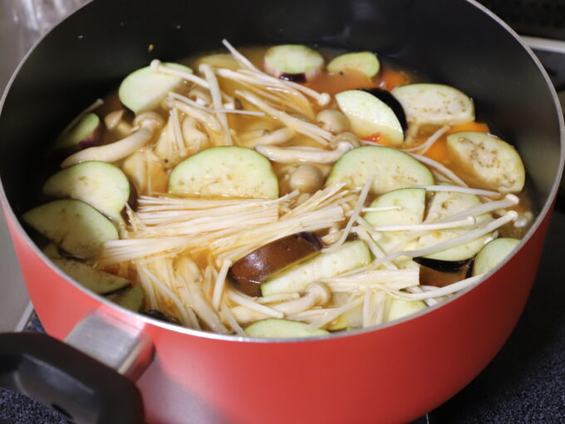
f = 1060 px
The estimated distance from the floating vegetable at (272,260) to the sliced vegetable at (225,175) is 0.06 meters.
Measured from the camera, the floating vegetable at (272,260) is 0.42 meters away.
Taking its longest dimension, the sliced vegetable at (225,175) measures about 0.05 meters.
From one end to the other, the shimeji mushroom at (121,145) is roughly 0.05 meters.
